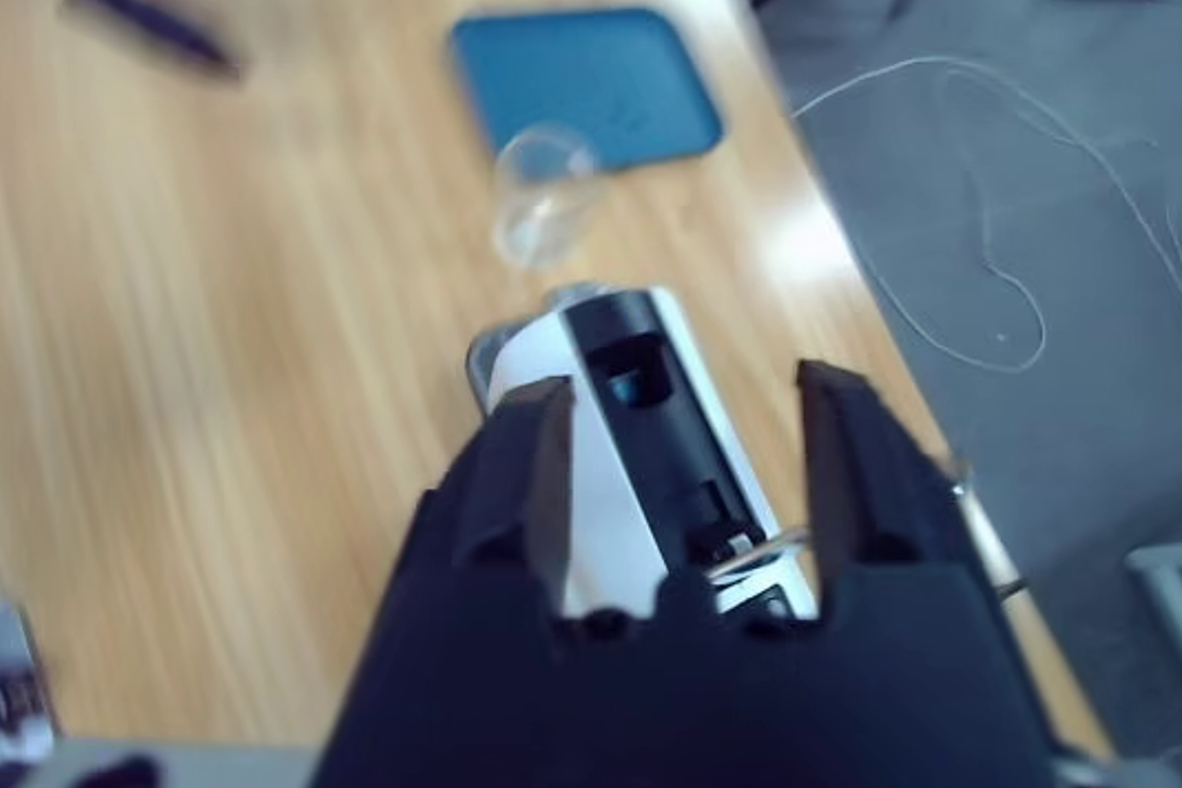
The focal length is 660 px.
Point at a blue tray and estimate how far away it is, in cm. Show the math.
Location: (612, 74)
Endpoints: (473, 97), (703, 83)
Span in the image = sqrt((703 - 473)^2 + (97 - 83)^2) = 230 px
Real span: about 23.0 cm
Distance from the camera = focal length * real span / span in the image = 660 * 23.0 / 230 = 66.0 cm
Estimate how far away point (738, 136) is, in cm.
67.2
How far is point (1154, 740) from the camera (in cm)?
154.7
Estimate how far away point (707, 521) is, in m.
0.303
